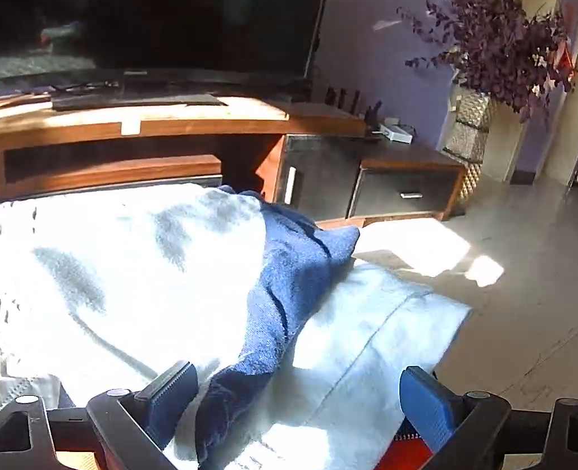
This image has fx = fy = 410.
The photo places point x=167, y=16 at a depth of 0.96 metres.
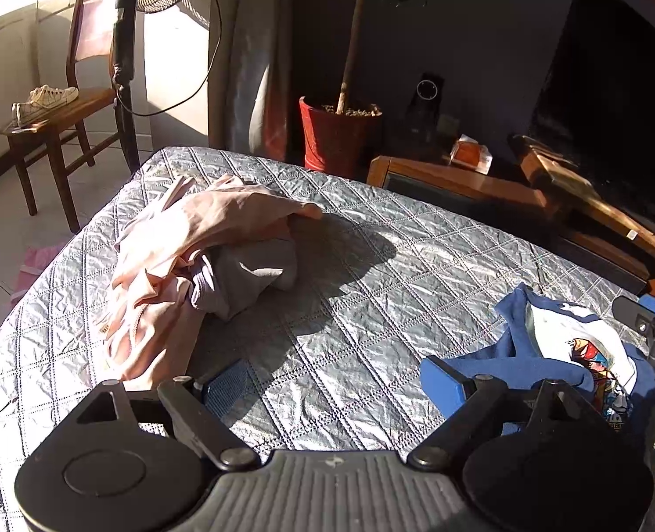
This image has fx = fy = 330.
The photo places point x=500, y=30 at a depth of 0.71 metres.
